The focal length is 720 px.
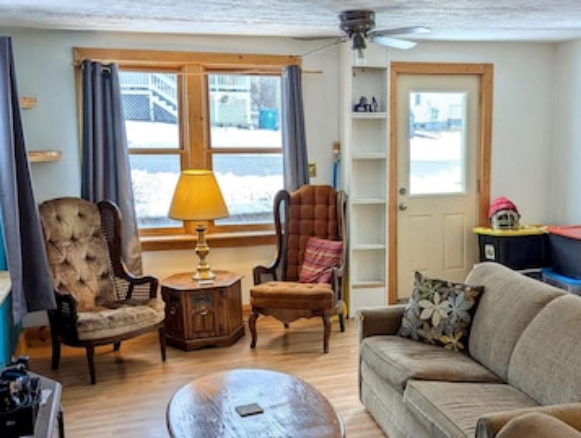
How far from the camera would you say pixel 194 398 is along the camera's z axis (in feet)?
10.5

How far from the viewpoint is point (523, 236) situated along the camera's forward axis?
5.96m

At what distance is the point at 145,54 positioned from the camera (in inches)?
227

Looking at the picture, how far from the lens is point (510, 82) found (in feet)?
20.6

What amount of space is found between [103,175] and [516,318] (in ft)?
11.2

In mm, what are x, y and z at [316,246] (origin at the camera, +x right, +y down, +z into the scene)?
(211, 221, 5708)

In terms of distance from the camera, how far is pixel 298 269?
580 centimetres

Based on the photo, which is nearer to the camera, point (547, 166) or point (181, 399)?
point (181, 399)

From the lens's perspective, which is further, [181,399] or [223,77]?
[223,77]

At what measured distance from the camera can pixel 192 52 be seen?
5.84 metres

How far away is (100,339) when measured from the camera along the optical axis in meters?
4.73

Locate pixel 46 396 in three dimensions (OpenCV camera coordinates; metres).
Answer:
(-0.93, 0.68, 2.86)

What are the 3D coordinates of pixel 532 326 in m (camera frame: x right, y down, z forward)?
(1.12, 0.50, 3.21)

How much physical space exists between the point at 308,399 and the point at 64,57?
3.68 metres

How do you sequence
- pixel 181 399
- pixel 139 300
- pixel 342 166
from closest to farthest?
pixel 181 399
pixel 139 300
pixel 342 166

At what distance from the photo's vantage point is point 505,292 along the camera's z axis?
3.59 metres

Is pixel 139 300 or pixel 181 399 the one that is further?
pixel 139 300

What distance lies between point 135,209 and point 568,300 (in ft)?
12.1

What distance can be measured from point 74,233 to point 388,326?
98.3 inches

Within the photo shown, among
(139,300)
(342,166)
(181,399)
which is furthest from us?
(342,166)

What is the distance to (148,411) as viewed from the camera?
165 inches

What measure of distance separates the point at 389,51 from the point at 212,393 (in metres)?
3.67

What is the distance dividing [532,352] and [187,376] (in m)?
2.42
